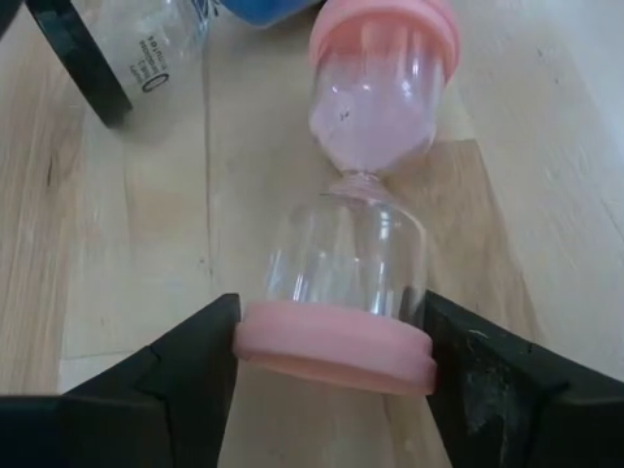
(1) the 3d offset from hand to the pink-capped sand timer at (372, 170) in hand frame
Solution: 1.2 cm to the right, then 3.4 cm up, then 1.4 cm forward
